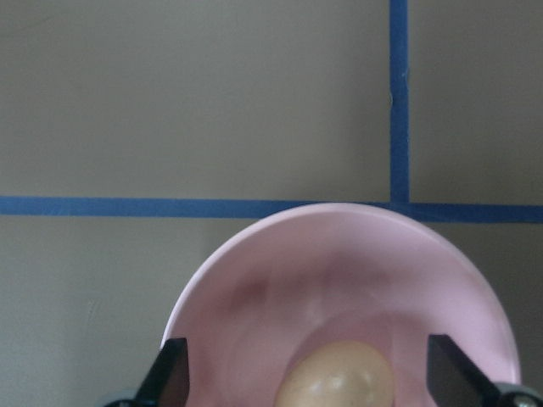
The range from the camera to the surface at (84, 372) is 7.7 inches.
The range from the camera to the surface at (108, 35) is 8.1 inches.
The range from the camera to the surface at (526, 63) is 8.0 inches.
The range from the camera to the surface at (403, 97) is 8.0 inches.
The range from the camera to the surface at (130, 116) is 8.0 inches.
